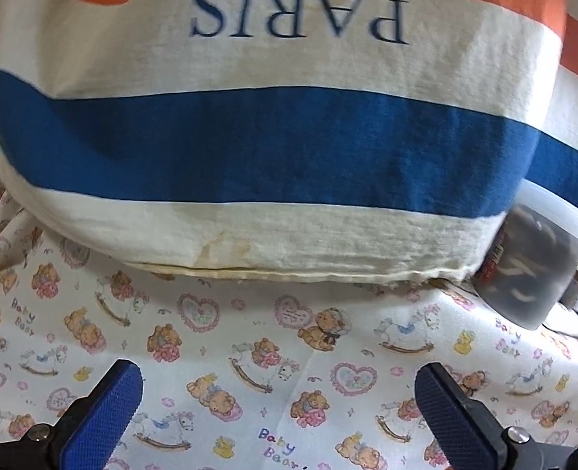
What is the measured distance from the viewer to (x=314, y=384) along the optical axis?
0.775 feet

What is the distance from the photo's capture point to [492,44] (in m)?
0.143

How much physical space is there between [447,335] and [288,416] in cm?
14.0

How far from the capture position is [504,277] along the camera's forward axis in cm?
22.3

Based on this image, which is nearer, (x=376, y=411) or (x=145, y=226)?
(x=145, y=226)

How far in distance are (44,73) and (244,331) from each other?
23.8cm

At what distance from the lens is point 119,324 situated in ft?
0.800

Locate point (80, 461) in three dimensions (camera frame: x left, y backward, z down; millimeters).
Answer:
(53, -54, 55)

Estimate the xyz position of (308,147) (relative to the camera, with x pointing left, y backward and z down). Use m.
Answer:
(-0.010, -0.169, -0.046)

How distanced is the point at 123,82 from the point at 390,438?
0.325 metres

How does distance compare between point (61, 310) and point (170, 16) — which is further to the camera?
point (61, 310)

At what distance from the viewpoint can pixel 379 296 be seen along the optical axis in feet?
0.699

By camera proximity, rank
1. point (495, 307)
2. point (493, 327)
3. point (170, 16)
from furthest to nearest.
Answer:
point (495, 307) > point (493, 327) > point (170, 16)

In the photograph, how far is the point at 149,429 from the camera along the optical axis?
0.603 ft

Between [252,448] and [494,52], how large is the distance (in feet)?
1.025

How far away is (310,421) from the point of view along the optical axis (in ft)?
0.764

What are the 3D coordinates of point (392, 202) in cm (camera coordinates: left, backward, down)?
(-5.7, -17.2, -1.8)

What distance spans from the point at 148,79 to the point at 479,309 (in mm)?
267

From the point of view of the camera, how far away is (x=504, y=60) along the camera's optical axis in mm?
144

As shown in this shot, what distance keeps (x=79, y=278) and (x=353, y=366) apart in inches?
9.73

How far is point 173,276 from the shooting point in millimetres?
238

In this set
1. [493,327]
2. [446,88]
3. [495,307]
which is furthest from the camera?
[495,307]
